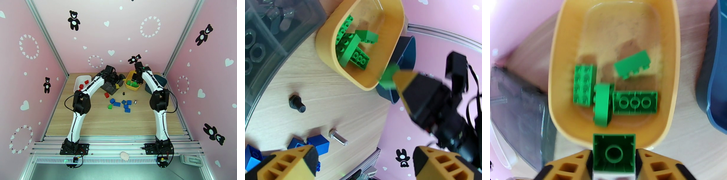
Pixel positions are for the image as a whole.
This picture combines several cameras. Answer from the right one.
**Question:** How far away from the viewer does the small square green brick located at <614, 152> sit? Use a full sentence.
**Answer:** The range from the camera to the small square green brick located at <614, 152> is 9.1 centimetres.

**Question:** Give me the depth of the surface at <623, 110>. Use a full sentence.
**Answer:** In this image, the depth of the surface at <623, 110> is roughly 17.8 centimetres.

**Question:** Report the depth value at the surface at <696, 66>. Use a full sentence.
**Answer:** The surface at <696, 66> appears at a camera distance of 16.8 centimetres.

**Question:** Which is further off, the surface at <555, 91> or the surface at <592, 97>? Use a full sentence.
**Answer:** Of the two, the surface at <555, 91> and the surface at <592, 97>, the farther is the surface at <592, 97>.

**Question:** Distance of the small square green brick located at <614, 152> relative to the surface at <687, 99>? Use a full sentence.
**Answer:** A straight line from the surface at <687, 99> to the small square green brick located at <614, 152> would be 15.5 centimetres long.

